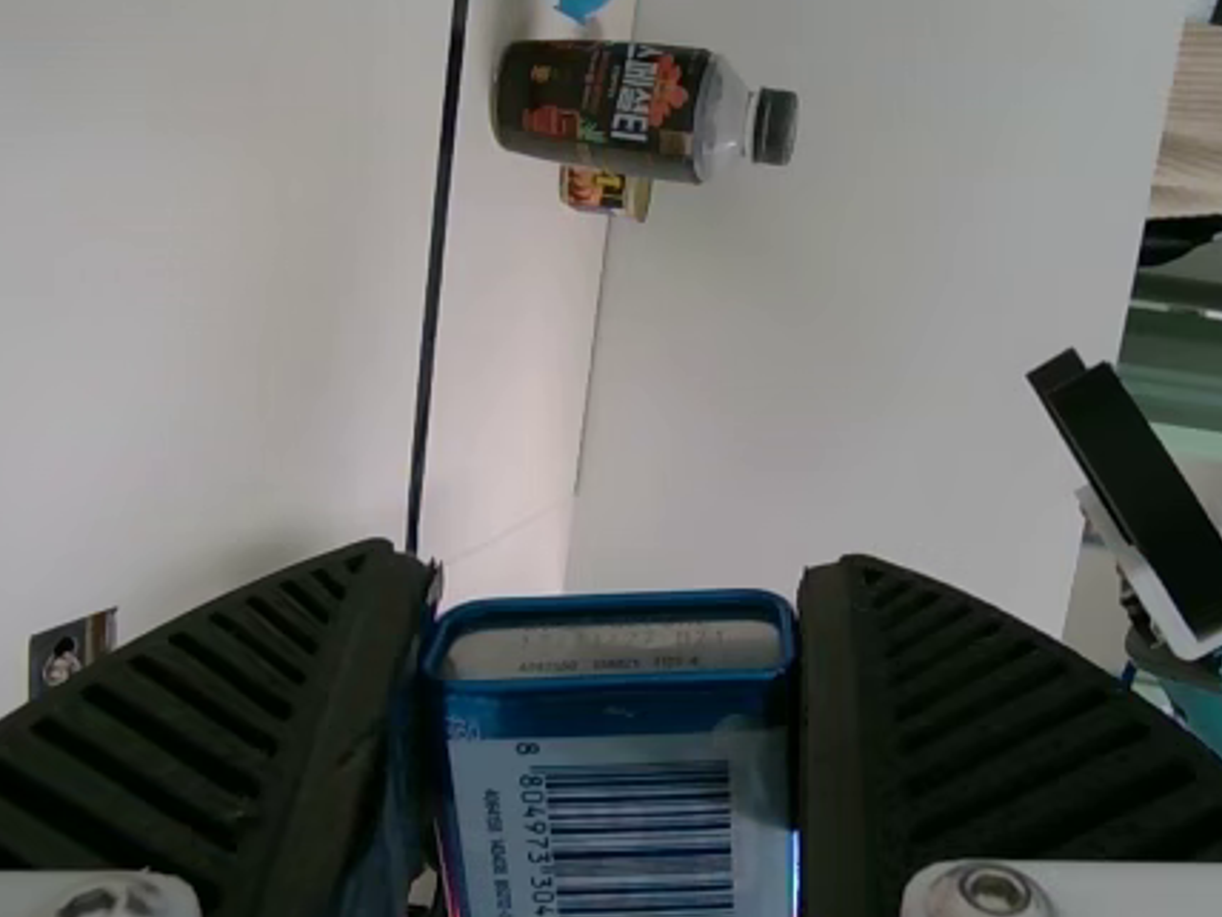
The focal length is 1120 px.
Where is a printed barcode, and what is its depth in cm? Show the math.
Pixel: (640, 838)
Edge pixels: (555, 866), (732, 860)
Span in the image = sqrt((732 - 555)^2 + (866 - 860)^2) = 177 px
Real span ≈ 1.8 cm
Depth = focal length * real span / span in the image = 1120 * 1.8 / 177 = 11.4 cm
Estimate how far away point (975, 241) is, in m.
0.794
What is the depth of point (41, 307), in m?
0.326
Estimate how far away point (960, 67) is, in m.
0.779
